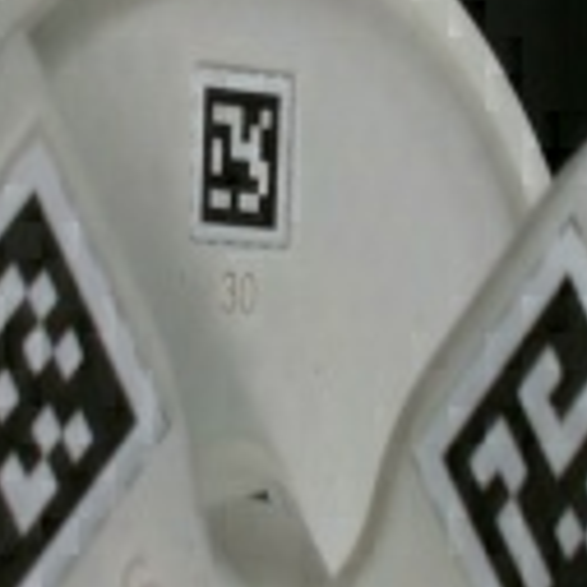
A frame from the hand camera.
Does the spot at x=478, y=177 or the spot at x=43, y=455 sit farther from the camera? the spot at x=478, y=177
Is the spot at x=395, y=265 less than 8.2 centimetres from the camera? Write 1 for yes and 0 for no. 0
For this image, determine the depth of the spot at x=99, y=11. approx. 18.4 centimetres
